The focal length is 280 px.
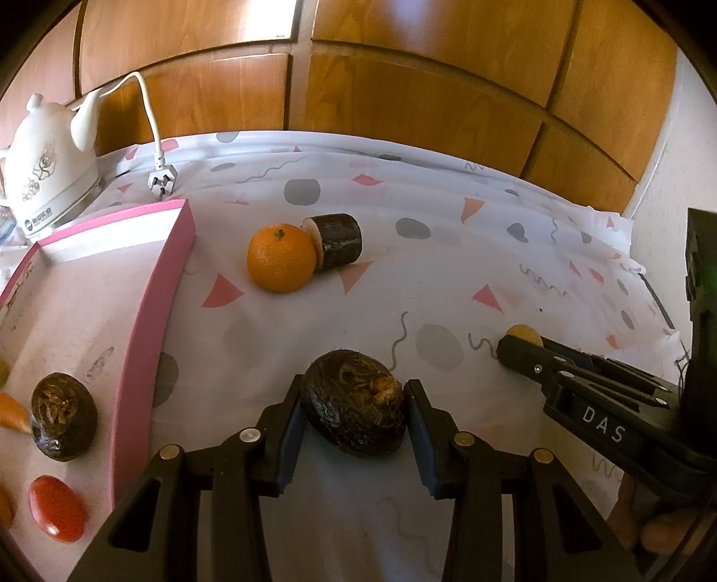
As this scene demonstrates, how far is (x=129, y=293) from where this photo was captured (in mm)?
128

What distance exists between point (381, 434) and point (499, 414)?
7.8 cm

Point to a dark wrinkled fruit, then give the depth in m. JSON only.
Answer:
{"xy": [354, 413], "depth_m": 0.091}

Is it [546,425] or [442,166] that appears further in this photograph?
[442,166]

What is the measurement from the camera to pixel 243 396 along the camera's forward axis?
110mm

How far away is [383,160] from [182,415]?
1.078 feet

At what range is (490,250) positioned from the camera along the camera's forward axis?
23.0 cm

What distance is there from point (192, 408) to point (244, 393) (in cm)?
2.6

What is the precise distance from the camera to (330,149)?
1.015 ft

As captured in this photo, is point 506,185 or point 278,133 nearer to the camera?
point 278,133

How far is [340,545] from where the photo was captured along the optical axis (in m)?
0.077

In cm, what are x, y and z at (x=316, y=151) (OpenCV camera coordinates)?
(-5.1, -20.6, 30.7)

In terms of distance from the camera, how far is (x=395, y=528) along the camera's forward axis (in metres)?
0.084

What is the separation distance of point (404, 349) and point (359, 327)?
0.089ft

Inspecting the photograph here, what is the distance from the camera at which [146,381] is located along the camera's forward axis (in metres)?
0.089

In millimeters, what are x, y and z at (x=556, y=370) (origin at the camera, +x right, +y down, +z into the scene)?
(94, 27, 102)

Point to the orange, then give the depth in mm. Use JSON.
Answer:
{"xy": [281, 258], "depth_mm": 138}

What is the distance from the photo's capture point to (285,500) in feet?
0.281

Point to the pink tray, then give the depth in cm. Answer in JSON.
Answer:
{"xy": [148, 313], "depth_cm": 9.7}

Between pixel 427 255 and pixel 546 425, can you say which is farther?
pixel 427 255
